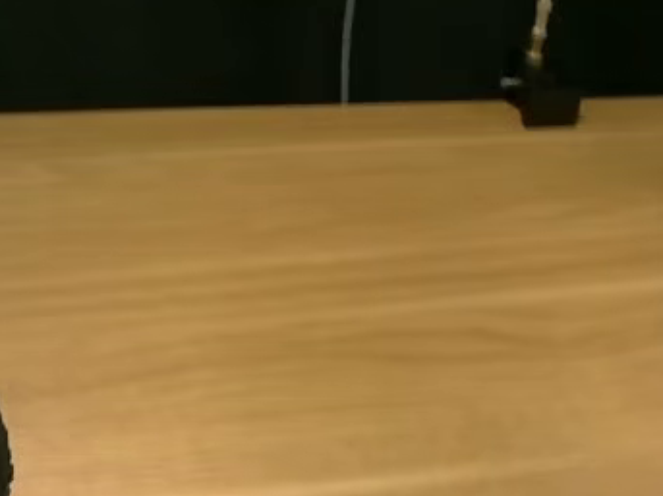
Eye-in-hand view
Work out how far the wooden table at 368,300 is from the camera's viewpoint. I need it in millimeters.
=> about 434 millimeters
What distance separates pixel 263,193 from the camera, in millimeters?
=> about 510 millimeters
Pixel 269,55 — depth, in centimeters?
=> about 68.4 centimeters
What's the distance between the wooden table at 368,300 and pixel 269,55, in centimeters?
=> about 33.3 centimeters
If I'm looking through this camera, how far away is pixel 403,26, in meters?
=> about 0.677 meters
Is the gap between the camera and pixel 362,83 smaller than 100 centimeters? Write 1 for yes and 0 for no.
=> 1
